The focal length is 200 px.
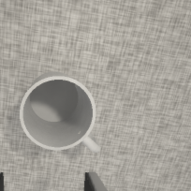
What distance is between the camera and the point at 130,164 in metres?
0.305

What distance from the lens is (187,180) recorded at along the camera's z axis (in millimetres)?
333

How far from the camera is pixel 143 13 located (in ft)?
0.896

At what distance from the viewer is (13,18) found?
0.234 meters

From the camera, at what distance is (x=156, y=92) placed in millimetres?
295

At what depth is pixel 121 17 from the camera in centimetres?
26.7

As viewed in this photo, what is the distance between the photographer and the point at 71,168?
0.930 ft

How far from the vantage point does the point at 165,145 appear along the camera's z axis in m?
0.313

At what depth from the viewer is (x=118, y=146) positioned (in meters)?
0.295
